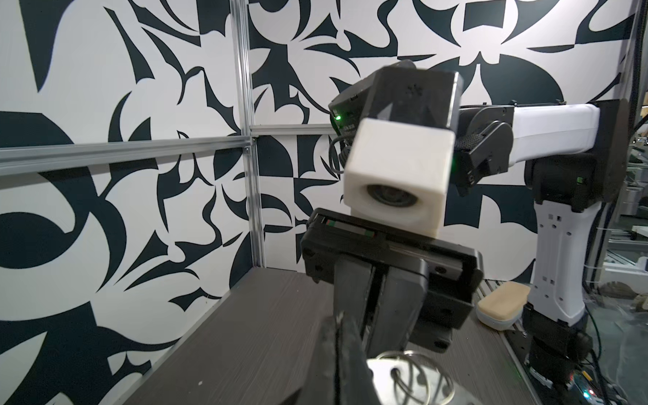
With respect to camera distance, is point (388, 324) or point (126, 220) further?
point (126, 220)

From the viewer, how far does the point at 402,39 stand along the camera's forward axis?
0.644 metres

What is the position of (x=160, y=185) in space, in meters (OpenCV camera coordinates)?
(-0.355, -0.036, 0.547)

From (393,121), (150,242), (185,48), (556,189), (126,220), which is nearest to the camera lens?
(393,121)

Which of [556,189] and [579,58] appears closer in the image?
[556,189]

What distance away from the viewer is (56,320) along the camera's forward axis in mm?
400

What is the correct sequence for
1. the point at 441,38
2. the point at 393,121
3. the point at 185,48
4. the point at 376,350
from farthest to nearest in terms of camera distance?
the point at 441,38, the point at 185,48, the point at 376,350, the point at 393,121

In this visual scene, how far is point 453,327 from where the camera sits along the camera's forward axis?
14.5cm

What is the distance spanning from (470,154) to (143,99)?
0.584m

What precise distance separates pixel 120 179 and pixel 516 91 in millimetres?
925

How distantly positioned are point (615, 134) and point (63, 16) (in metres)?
0.772

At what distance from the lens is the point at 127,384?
50.1cm

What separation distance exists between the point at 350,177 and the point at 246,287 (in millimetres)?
777

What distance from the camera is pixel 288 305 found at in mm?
682

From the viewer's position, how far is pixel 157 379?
0.498m

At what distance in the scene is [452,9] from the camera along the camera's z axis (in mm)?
599

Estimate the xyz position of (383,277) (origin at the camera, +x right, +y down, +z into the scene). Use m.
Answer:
(0.031, 0.036, 0.125)

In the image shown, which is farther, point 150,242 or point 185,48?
point 185,48

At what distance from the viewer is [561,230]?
1.172 ft

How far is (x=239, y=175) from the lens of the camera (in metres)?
0.811

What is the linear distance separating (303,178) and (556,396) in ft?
2.404

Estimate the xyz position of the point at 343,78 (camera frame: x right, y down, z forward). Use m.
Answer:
(0.061, -0.345, 0.709)

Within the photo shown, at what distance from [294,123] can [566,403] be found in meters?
0.833
